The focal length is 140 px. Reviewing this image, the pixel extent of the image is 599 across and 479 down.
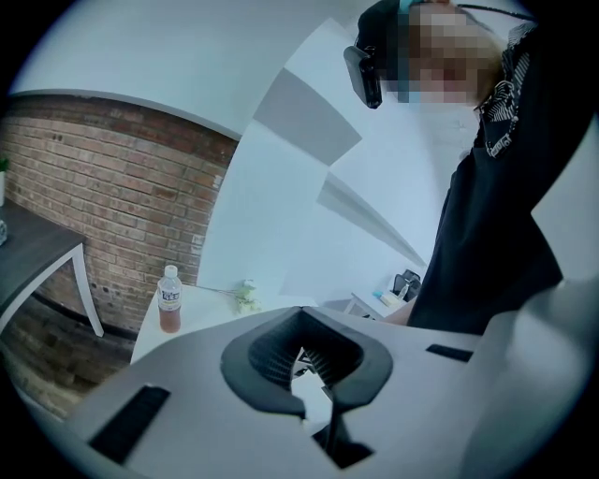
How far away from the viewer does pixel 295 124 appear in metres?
0.433

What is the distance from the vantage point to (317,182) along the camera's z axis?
65.6cm

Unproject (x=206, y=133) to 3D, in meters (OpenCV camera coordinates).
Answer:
(-0.407, -0.474, 0.468)

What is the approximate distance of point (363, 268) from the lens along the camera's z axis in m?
1.289

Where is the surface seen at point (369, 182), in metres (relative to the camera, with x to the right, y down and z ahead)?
(0.486, -0.394, 0.869)

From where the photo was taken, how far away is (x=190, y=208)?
569 mm

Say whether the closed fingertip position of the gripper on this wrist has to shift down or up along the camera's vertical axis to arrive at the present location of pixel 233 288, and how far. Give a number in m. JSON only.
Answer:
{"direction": "down", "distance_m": 0.180}

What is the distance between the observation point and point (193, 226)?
0.603 metres

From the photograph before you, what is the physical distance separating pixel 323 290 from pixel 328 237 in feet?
1.549

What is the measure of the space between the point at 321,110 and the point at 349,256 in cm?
100.7

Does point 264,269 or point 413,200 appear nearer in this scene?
point 264,269

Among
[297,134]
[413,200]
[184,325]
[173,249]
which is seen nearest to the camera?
[184,325]

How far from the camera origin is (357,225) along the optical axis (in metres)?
1.048

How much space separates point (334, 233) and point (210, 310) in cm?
83.9

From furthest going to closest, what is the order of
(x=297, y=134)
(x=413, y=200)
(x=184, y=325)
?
(x=413, y=200) → (x=297, y=134) → (x=184, y=325)

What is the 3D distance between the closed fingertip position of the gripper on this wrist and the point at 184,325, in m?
0.521

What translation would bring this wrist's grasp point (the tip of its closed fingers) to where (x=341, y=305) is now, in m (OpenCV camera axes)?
(0.436, 0.628, 1.244)

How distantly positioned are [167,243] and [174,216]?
0.148 metres

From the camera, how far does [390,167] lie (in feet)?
3.055

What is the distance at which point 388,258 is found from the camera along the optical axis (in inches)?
59.30

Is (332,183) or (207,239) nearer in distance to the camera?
(207,239)

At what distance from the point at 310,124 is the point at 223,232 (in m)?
0.538

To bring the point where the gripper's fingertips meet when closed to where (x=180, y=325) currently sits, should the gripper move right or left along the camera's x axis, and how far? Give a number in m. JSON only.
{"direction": "left", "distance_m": 0.403}

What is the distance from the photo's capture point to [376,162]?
2.760 ft

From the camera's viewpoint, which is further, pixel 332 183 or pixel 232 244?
pixel 332 183

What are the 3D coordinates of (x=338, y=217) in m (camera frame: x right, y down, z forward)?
(0.270, -0.153, 0.926)

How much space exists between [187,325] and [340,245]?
3.244 feet
